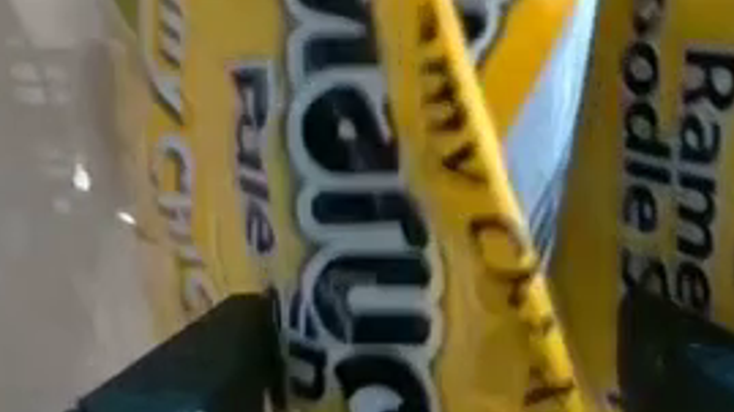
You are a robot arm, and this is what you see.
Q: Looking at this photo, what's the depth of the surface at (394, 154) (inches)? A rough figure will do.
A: 3 in.
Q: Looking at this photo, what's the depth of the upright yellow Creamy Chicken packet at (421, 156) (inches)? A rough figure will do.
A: 3 in.
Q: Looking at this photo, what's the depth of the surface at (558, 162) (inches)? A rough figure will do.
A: 3 in.
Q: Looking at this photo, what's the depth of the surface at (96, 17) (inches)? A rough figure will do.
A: 6 in.
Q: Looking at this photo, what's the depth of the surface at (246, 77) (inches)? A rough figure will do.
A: 3 in.
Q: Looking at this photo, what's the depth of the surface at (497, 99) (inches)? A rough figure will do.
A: 3 in.
